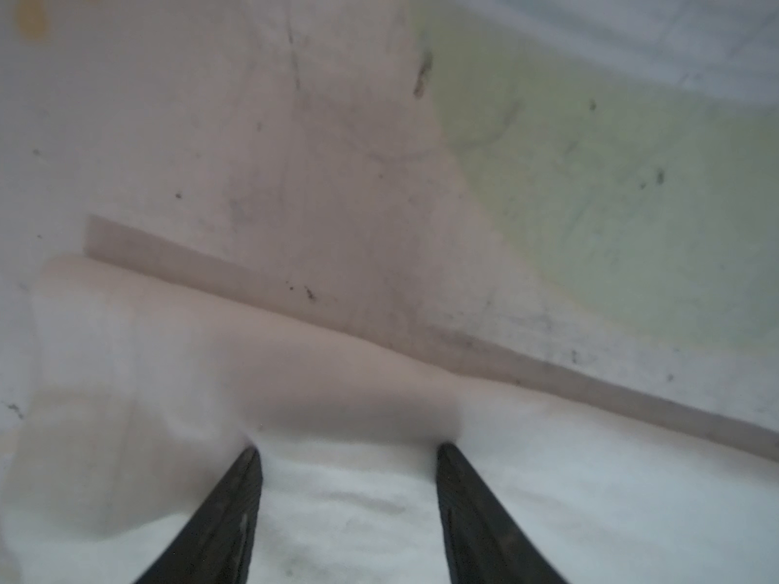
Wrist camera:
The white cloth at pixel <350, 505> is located 16 millimetres from the end effector's fingertips.
